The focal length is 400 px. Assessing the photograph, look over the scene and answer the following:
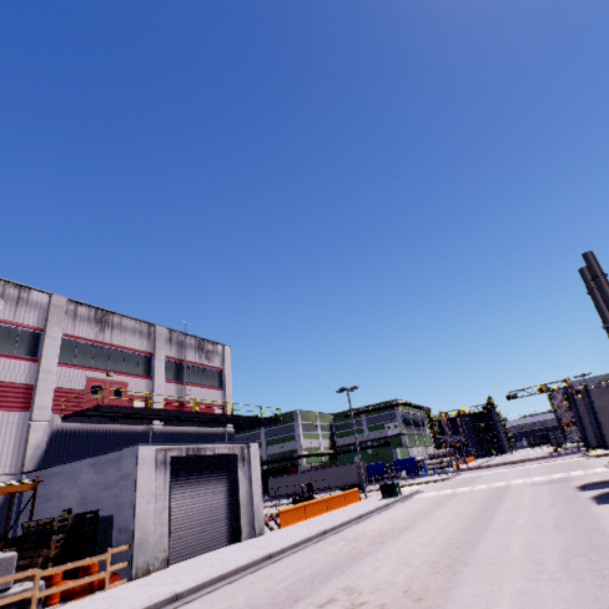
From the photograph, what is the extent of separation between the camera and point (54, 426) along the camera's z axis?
2372 centimetres

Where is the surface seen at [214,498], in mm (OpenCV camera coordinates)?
(-4624, 10056, 21922)

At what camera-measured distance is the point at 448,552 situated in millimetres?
12727

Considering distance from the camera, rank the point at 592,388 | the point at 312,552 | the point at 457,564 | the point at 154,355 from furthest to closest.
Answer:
the point at 154,355
the point at 592,388
the point at 312,552
the point at 457,564

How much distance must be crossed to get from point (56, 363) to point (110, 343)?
13.2ft

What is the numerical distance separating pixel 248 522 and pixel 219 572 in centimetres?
880

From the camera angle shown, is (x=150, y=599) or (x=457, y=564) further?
(x=150, y=599)

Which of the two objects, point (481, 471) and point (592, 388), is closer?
point (592, 388)

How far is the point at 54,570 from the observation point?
14291 millimetres

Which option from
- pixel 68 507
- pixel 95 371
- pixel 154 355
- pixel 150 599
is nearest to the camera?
pixel 150 599

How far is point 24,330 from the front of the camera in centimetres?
2375

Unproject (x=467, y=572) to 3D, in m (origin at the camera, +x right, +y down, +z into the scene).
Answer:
(4.14, 6.71, 10.29)

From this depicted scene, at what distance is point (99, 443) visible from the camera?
25695 mm

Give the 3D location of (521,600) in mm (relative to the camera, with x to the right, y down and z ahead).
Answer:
(4181, 5661, 7811)

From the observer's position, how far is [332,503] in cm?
3161

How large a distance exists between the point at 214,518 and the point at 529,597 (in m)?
17.1

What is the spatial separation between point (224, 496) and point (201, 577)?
8005 millimetres

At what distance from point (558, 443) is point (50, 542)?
3037 inches

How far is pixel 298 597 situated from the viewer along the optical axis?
11.0 meters

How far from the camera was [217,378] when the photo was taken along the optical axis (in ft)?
122

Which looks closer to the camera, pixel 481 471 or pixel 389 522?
pixel 389 522

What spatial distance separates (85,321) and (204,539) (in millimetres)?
15419

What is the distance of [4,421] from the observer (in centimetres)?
2170
